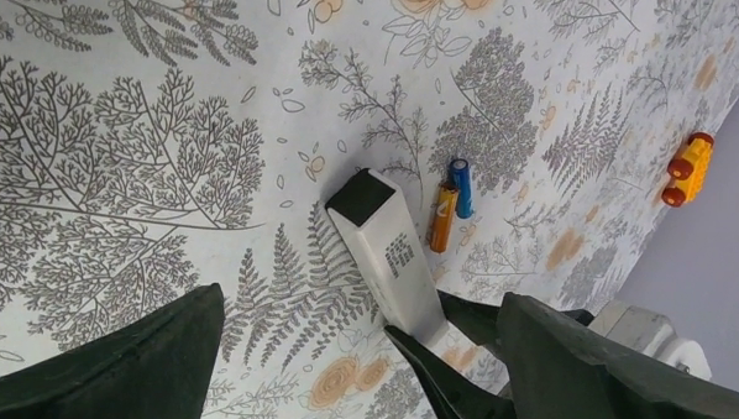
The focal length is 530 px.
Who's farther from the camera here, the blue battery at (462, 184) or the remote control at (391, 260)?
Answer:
the blue battery
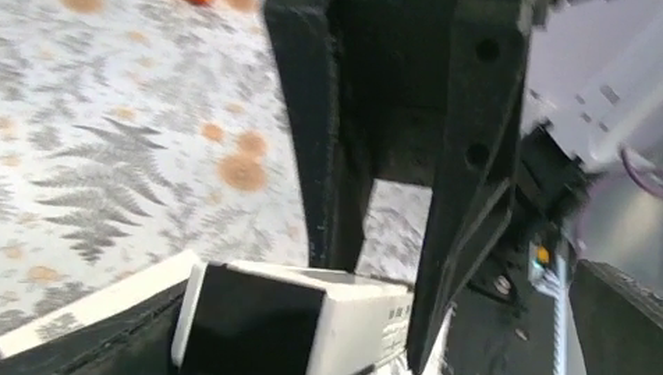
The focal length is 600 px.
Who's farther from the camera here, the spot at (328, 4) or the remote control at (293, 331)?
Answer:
the spot at (328, 4)
